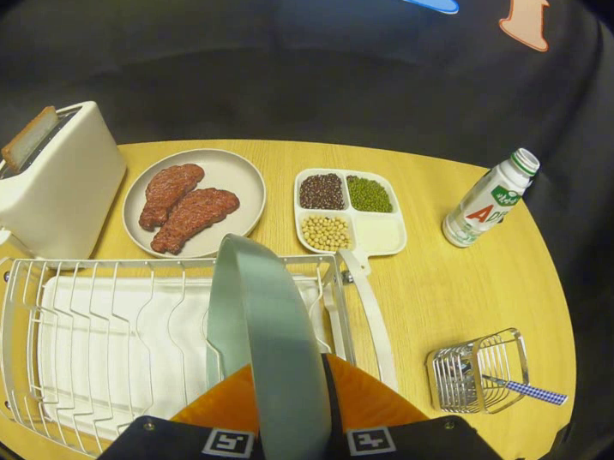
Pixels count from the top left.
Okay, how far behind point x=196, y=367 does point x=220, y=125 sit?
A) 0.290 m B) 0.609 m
A
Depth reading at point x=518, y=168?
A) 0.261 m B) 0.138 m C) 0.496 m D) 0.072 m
A
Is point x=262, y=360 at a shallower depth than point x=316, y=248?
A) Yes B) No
A
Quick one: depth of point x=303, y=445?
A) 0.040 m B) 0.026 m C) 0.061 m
C
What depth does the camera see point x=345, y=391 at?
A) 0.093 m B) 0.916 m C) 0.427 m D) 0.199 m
A
